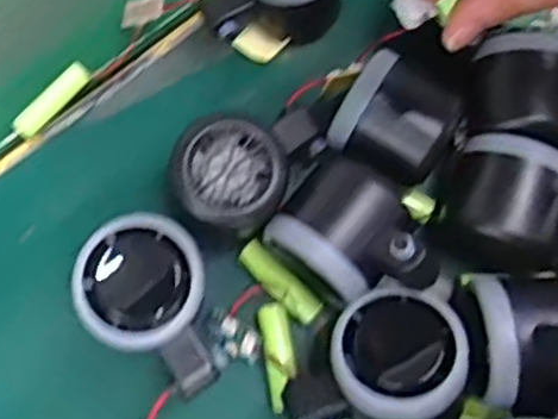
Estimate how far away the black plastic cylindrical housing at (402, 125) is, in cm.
40.5
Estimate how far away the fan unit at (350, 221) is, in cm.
36.5
